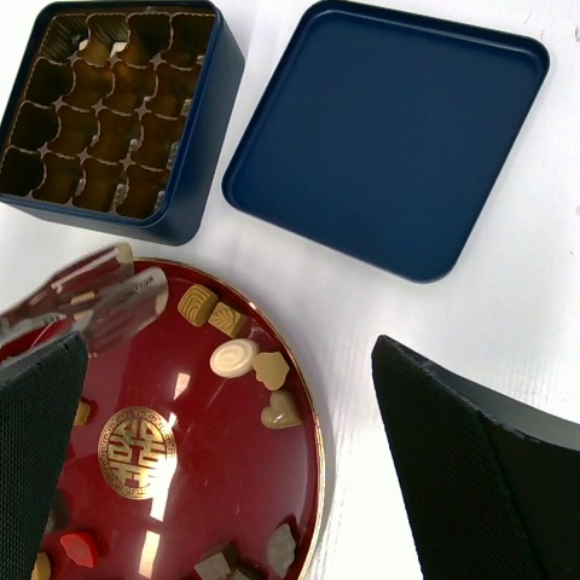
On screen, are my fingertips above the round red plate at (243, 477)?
yep
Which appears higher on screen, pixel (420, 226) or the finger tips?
pixel (420, 226)
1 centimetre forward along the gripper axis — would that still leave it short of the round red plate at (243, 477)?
yep
